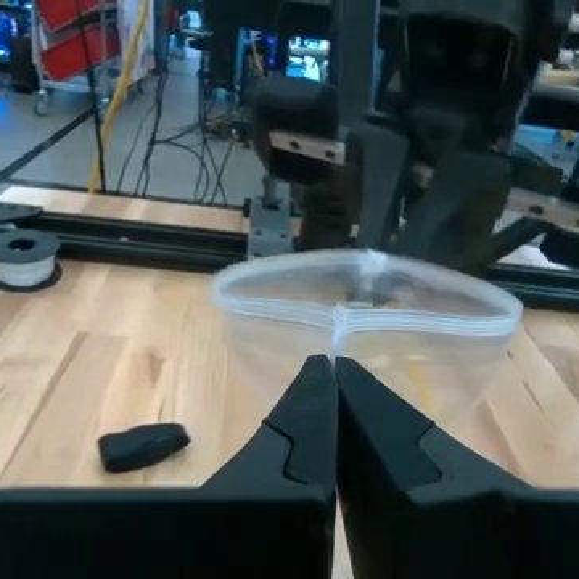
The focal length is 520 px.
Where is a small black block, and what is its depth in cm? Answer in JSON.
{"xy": [139, 447], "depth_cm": 33.3}
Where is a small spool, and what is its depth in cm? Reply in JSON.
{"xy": [20, 250], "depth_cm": 49.8}
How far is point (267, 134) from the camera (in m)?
0.270
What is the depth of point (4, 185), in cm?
257.5
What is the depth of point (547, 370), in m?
0.497
